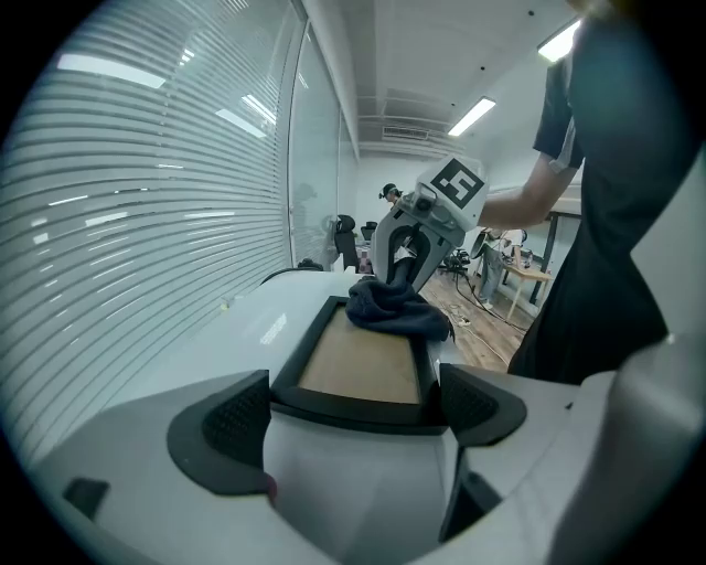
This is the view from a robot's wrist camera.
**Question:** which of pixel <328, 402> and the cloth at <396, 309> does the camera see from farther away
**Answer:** The cloth at <396, 309>

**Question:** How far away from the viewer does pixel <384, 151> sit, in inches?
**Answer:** Approx. 101.9 inches

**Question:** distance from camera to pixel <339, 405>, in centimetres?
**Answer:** Approx. 9.0 centimetres

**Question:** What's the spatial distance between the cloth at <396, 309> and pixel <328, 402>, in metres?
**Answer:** Approx. 0.112 metres

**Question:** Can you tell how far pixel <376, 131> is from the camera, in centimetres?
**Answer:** Approx. 219.8 centimetres

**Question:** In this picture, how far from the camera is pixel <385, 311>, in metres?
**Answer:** Approx. 0.170 metres

